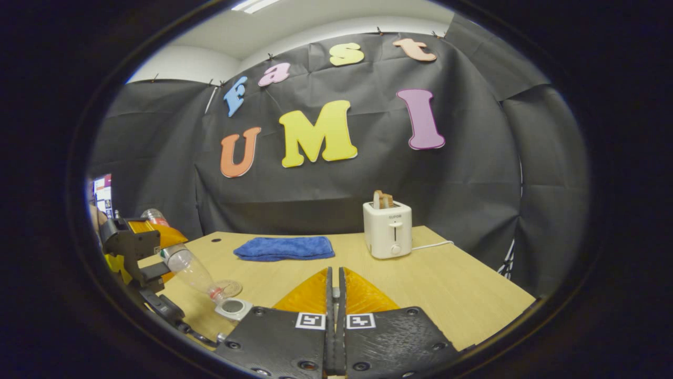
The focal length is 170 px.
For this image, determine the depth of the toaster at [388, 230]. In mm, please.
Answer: roughly 430 millimeters
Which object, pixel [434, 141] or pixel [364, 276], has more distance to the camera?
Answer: pixel [434, 141]
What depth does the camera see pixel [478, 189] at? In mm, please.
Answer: roughly 520 millimeters
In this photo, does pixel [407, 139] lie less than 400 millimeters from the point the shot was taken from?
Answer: no
